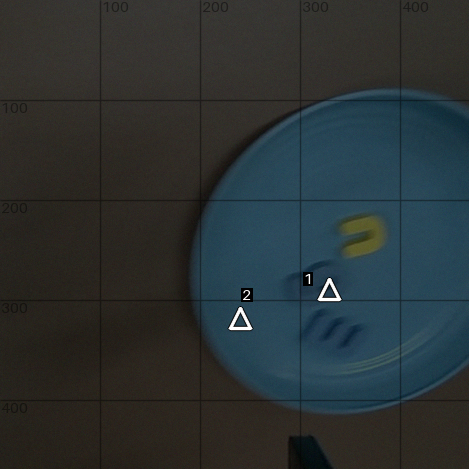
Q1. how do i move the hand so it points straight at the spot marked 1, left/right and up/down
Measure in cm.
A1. Right: 11.2 centimetres, then up: 1.7 centimetres

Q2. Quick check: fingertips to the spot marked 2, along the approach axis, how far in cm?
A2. 16.4 centimetres

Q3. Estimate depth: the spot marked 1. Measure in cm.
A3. 32.8 centimetres

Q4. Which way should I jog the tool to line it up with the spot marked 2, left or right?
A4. Right

